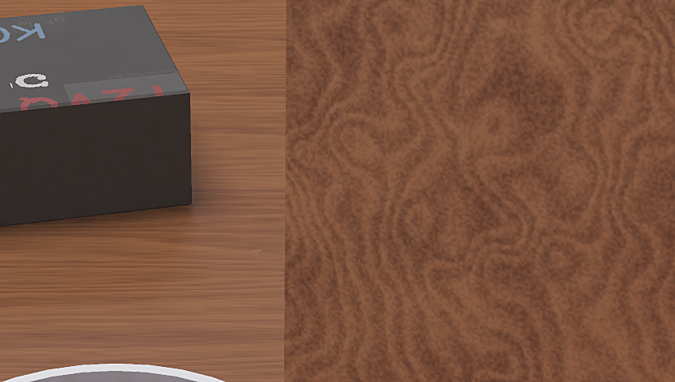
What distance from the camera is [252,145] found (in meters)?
0.77

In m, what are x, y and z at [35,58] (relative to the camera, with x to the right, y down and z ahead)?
(-0.098, -0.043, 0.734)

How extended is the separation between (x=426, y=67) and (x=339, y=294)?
44 millimetres

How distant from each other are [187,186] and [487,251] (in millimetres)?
398

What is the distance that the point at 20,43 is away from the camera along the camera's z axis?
2.442ft

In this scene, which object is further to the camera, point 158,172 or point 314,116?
point 158,172

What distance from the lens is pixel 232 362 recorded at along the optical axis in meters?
0.65

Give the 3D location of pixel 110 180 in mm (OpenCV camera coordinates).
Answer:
(-72, -3, 720)

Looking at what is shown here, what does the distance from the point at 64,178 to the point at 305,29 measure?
387 mm

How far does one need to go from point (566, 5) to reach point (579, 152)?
0.87 inches

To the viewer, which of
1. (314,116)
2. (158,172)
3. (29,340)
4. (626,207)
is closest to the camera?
(626,207)

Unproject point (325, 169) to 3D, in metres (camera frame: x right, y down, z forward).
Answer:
(-0.002, -0.003, 0.346)

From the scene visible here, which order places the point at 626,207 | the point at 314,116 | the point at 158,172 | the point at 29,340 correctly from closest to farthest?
the point at 626,207
the point at 314,116
the point at 29,340
the point at 158,172

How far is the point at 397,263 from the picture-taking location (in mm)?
347

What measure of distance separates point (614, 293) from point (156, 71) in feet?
1.36

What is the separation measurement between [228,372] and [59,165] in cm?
10.7

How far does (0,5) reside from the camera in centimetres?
87.7

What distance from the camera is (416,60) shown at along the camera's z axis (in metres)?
0.33

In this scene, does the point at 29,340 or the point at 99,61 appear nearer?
the point at 29,340

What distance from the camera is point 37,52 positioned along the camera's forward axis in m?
0.74

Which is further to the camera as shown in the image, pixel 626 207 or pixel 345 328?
pixel 345 328

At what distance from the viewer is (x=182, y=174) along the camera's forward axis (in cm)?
72.6

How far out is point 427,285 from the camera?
0.34 m
